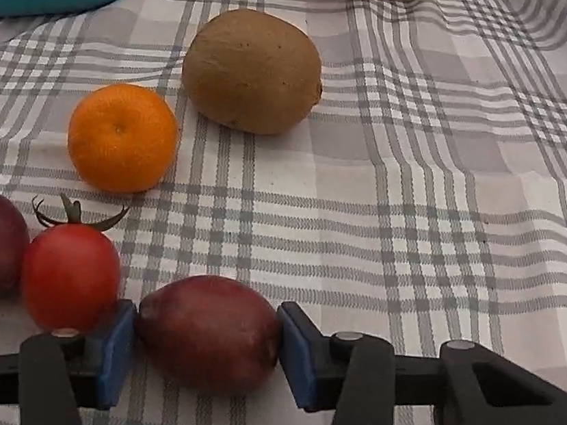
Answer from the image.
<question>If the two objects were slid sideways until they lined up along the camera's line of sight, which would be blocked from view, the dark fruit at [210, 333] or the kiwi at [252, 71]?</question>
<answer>the kiwi</answer>
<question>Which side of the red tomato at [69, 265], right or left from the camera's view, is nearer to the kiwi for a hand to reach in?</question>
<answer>right</answer>
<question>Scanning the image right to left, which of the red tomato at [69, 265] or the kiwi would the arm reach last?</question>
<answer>the red tomato</answer>
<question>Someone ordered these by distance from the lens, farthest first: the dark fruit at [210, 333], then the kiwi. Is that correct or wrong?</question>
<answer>wrong</answer>
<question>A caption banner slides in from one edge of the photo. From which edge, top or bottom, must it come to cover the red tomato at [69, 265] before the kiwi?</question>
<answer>bottom</answer>
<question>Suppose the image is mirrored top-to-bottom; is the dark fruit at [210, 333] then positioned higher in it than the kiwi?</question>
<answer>yes</answer>
